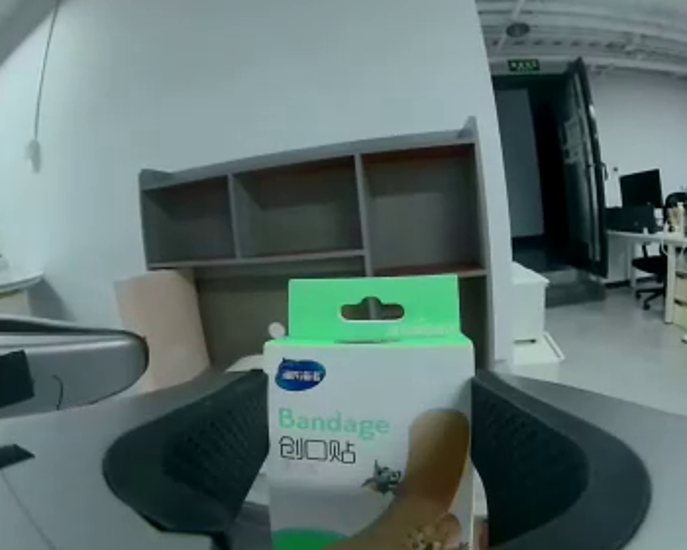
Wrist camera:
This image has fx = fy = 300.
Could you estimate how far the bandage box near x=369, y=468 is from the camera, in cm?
9.2 cm
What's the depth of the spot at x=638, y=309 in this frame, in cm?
205.8 cm
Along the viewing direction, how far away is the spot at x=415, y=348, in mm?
90 mm
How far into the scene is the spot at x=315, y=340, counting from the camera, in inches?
4.0 in
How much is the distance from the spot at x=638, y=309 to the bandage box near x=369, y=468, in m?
3.398 m
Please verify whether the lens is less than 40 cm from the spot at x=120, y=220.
No
